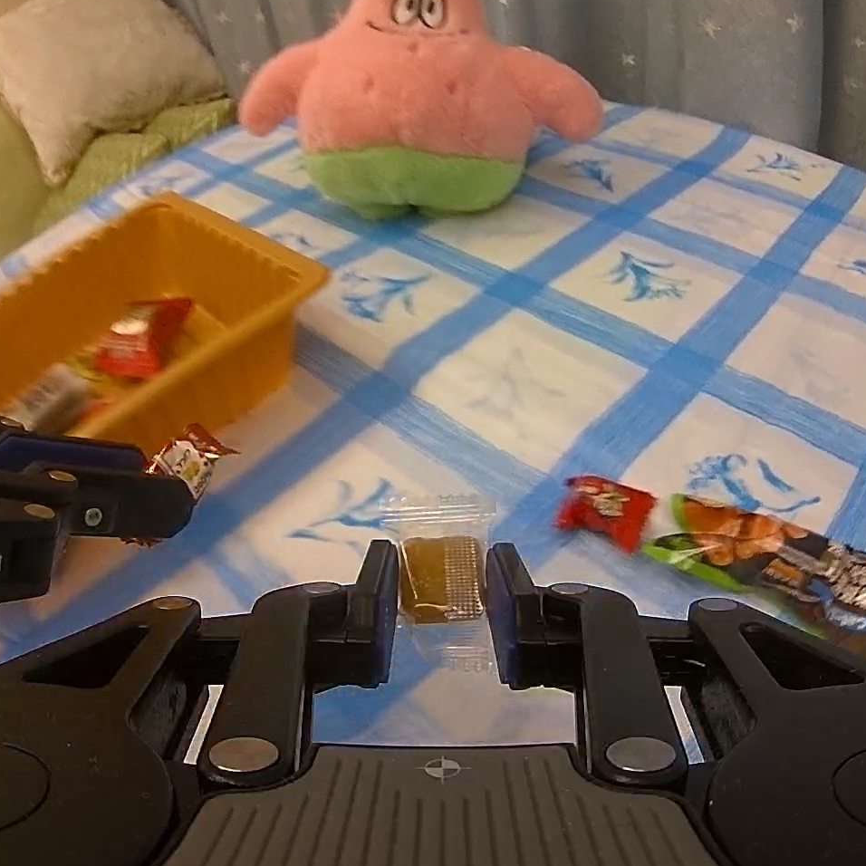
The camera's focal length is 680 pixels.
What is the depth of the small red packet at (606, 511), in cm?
27.5
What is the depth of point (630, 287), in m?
0.382
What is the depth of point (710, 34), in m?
0.501
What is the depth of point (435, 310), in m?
0.387
